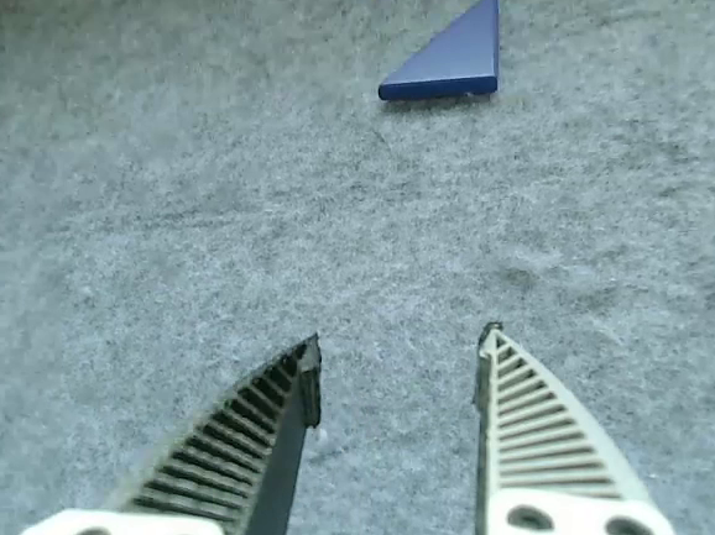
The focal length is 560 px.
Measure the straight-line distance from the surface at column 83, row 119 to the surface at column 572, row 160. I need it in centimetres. 23.9 centimetres or so.
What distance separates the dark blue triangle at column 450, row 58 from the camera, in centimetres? Around 22.4 centimetres.
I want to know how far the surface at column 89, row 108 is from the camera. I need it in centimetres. I'd say 29.2 centimetres.
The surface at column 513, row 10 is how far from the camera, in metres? 0.237 metres.
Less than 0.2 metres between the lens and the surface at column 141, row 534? yes
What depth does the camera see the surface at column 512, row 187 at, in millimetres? Around 205 millimetres.
